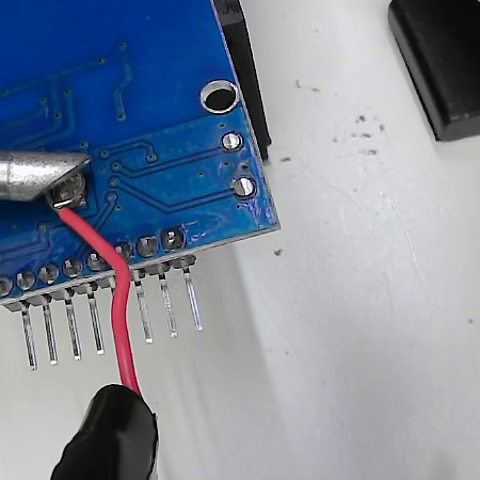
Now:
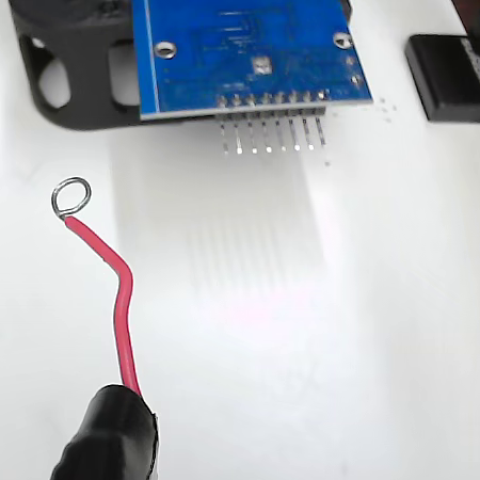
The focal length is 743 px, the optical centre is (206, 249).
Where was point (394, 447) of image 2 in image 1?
out of view
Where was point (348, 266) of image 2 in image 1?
[315, 433]
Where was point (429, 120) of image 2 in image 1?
[438, 140]
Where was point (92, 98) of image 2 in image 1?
out of view
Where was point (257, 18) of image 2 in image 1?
[67, 88]
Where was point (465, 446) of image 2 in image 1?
out of view
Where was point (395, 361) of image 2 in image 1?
out of view
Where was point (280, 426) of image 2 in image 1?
out of view
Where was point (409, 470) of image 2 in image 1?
out of view
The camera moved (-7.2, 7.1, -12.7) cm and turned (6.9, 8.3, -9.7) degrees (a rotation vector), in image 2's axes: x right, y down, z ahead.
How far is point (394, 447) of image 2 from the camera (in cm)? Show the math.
Same point in image 1: out of view, so can't triangulate
Depth by eye: about 28.5 cm
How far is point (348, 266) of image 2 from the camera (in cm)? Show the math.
Same point in image 1: (315, 433)
Lens distortion: too large to triangulate
Depth by eye: about 32.2 cm
